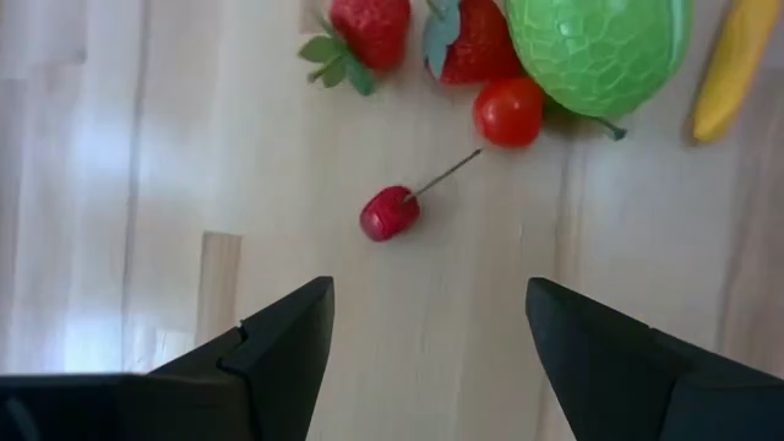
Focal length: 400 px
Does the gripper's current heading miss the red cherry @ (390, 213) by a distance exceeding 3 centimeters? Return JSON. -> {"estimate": false}
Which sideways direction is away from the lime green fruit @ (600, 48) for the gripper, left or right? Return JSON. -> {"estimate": "left"}
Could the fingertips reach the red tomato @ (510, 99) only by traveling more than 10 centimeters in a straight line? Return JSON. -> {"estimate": false}
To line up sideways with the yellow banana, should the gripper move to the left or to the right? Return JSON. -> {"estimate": "right"}
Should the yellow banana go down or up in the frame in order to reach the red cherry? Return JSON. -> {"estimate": "down"}
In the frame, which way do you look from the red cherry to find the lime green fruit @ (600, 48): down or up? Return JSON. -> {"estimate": "up"}
